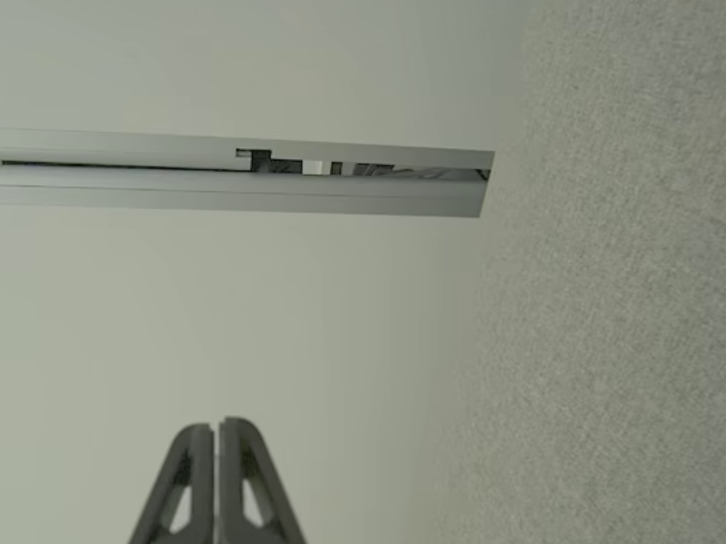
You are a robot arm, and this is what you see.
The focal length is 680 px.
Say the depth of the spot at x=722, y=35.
0.222 m
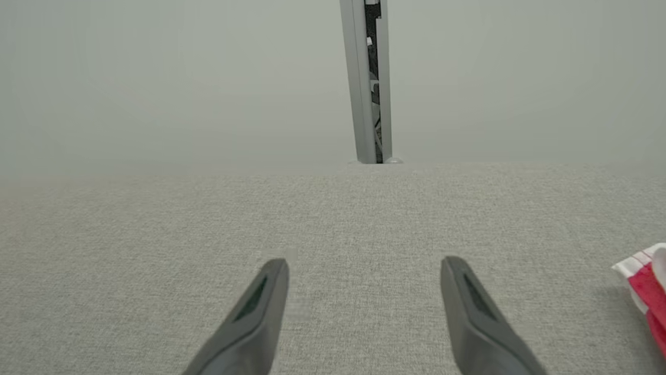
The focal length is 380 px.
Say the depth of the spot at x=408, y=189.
0.342 m
